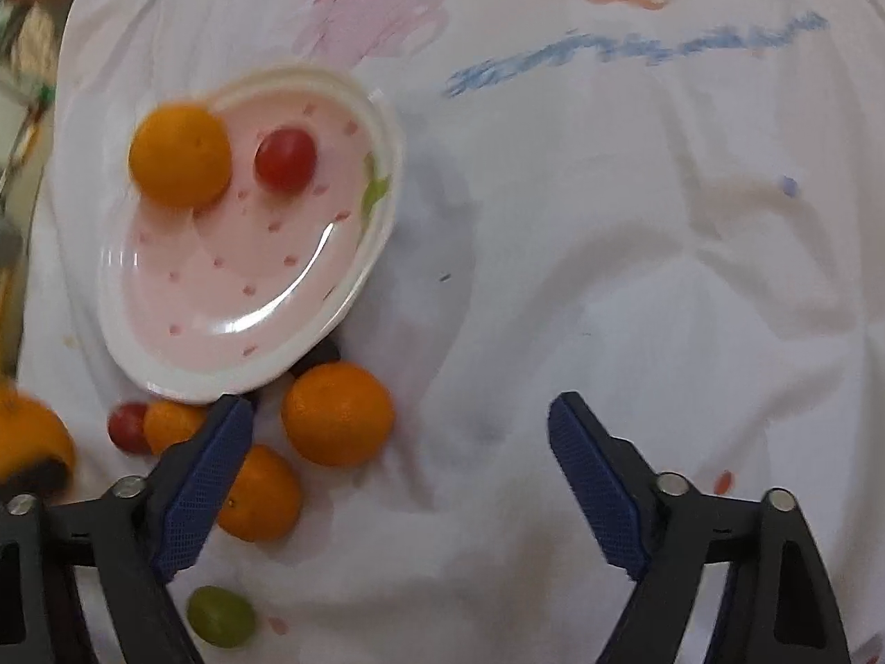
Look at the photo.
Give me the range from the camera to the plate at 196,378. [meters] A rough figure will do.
0.18 m
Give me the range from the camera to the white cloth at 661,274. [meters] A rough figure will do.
0.15 m
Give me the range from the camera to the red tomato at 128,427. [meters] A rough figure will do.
0.18 m
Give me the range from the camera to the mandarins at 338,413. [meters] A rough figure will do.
0.15 m
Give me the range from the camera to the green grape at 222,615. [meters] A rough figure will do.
0.14 m
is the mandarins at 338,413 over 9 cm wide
No
